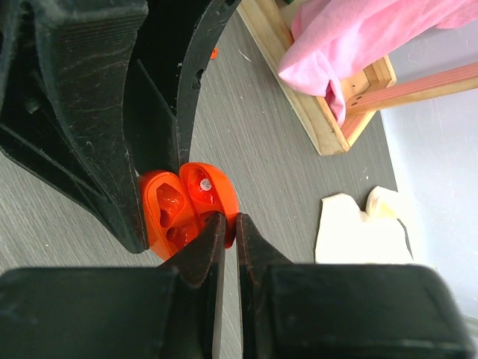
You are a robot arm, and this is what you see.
Operator check: the pink cloth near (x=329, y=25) left or right of TCP? Right!
How far must the jaws travel forward to reach the level of the pink cloth? The pink cloth is 22.0 centimetres ahead.
